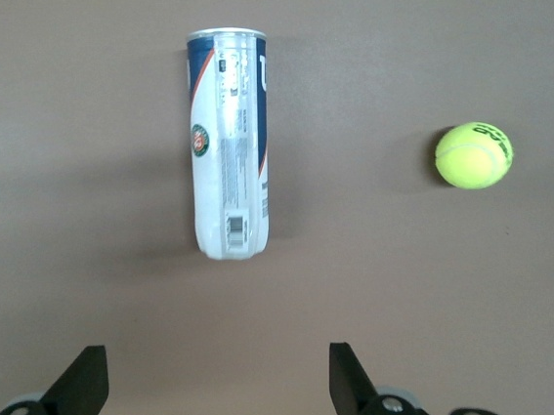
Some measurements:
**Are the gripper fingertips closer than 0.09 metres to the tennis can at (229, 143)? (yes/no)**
No

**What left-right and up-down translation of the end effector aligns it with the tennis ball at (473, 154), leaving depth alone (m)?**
Right: 0.233 metres, then up: 0.092 metres

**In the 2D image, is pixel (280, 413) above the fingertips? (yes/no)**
No

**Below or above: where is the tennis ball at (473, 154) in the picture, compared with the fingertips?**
Above

